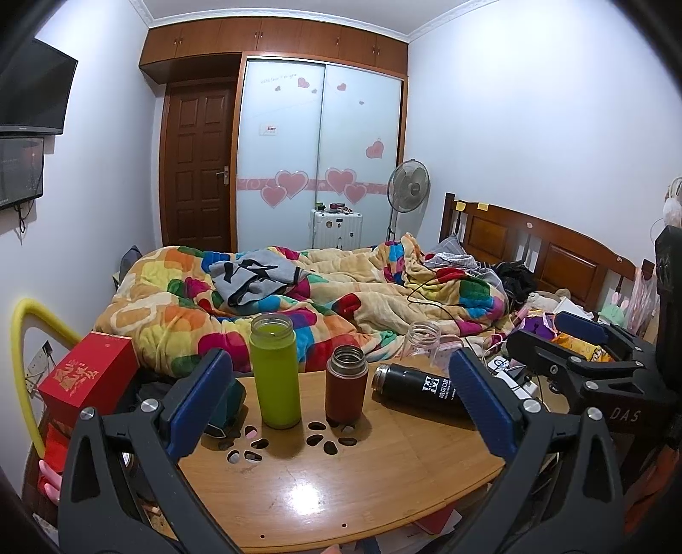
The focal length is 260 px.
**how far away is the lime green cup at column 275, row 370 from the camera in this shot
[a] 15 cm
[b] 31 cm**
[b]

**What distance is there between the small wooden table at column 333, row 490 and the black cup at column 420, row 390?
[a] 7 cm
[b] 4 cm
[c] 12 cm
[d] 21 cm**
[d]

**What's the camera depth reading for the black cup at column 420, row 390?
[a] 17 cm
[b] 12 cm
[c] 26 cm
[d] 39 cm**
[d]

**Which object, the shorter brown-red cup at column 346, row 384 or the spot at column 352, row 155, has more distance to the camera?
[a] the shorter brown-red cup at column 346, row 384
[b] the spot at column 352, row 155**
[b]

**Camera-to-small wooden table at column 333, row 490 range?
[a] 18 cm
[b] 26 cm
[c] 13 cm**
[b]

